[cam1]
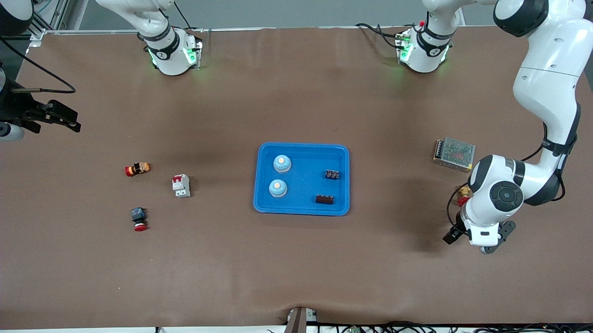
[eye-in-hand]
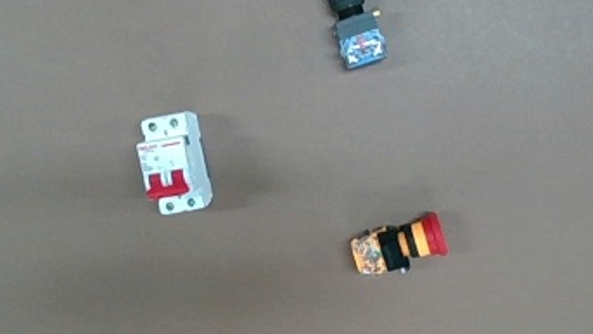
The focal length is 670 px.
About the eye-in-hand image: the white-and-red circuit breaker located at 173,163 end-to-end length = 3 in
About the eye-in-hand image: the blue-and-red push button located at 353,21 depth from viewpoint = 21 in
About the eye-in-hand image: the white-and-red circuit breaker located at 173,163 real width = 2 in
